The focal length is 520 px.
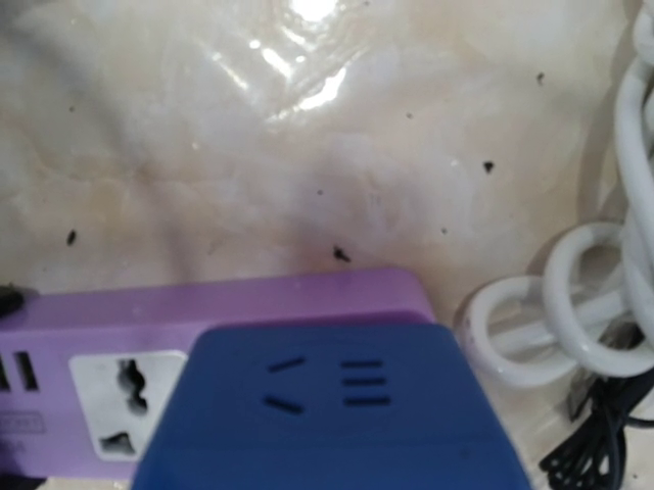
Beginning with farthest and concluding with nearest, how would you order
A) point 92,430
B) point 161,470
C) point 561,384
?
point 561,384
point 92,430
point 161,470

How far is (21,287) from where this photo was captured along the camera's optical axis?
0.157 metres

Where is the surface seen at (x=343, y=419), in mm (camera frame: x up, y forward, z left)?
(-27, 80, -3)

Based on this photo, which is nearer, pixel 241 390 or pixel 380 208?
pixel 241 390

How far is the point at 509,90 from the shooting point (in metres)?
0.138

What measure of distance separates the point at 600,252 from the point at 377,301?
75 mm

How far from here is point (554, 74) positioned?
137 millimetres

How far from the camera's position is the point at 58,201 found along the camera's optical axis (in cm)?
14.9

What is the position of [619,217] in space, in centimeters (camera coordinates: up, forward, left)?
(0.8, 14.7, -9.1)

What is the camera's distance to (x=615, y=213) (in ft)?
0.481

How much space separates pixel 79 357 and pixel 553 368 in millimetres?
135

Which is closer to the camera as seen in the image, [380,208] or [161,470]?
[161,470]

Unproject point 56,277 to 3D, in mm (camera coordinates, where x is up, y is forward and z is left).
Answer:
(-10, 156, 85)

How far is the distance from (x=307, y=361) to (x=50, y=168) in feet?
0.340

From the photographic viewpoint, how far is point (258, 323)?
0.124m

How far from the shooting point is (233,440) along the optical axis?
76mm

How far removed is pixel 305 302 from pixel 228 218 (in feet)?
0.119

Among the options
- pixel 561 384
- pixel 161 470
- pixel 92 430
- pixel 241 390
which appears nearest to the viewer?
pixel 161 470

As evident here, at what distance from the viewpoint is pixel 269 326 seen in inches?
4.89

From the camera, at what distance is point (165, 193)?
0.148 meters

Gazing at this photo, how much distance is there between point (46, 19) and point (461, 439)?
0.153 metres

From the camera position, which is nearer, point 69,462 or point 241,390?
point 241,390

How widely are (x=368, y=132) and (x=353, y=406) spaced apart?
0.083m
